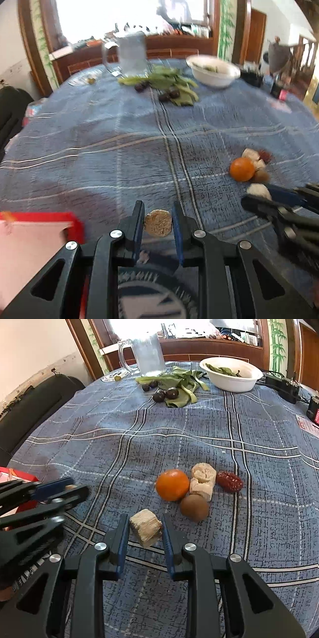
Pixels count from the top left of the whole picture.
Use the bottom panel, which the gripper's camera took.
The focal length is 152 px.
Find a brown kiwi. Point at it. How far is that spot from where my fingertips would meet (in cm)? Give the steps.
Where the fingertips would meet: at (145, 522), depth ≈ 12.9 cm
Brown kiwi: at (194, 507), depth ≈ 12.2 cm
Forward = object depth - fingertip depth = 12.2 - 12.9 = -0.7 cm
Right of the fingertips ≈ 4.1 cm
Down from the fingertips ≈ -1.4 cm
Total distance = sqrt(forward^2 + right^2 + down^2) = sqrt((-0.7)^2 + 4.1^2 + (-1.4)^2) = 4.4 cm
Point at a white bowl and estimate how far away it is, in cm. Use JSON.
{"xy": [232, 376], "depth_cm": 19.5}
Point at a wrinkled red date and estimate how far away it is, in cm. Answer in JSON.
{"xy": [229, 481], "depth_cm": 13.1}
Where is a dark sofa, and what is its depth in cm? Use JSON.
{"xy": [30, 405], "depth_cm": 75.5}
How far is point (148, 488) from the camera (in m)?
0.163
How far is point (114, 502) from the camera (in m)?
0.164
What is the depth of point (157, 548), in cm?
12.5
